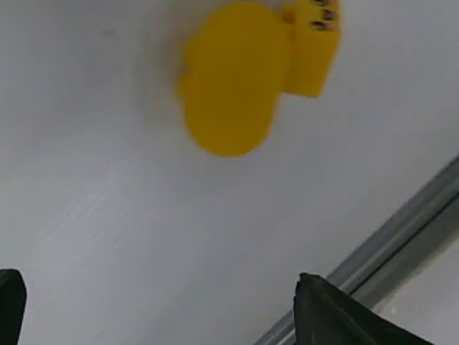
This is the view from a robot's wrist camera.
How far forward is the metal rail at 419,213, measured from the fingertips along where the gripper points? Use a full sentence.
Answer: Along where the gripper points, the separation between its tips and the metal rail at 419,213 is 13.6 cm.
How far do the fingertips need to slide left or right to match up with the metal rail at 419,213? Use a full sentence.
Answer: The off-center distance of the metal rail at 419,213 from the gripper centerline is 15.8 cm to the right.
